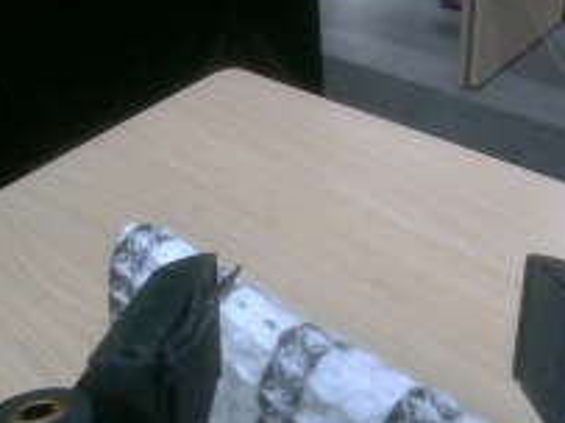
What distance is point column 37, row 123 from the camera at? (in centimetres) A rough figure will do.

In this image, the depth of point column 37, row 123 is roughly 119 cm.

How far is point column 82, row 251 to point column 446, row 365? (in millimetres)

The distance separating point column 82, row 251 and point column 446, row 365 is roughly 307 mm.

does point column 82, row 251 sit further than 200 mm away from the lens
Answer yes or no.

Yes.

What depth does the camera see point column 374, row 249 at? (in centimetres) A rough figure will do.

In camera coordinates, point column 374, row 249 has a depth of 46 cm.

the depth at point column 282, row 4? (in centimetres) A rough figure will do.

The distance between the lens and point column 282, row 4 is 152 cm.

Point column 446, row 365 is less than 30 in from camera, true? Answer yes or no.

Yes.

